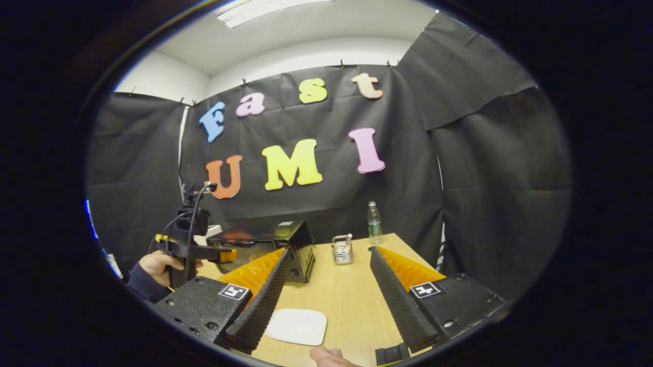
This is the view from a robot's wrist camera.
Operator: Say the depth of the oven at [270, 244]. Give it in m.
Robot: Roughly 0.410 m from the viewpoint.
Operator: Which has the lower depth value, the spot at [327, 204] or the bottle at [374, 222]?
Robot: The closer one is the bottle at [374, 222].
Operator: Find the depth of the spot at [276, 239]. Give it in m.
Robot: 0.410 m from the camera.
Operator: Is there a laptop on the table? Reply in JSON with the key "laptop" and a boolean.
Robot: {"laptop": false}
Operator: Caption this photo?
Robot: A fisheye view shows gripper jaws over a wooden table, with colourful letters on black cloth behind.
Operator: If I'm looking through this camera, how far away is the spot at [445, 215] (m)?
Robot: About 0.789 m.
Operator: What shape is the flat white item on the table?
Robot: It is roughly a rectangle with rounded corners.
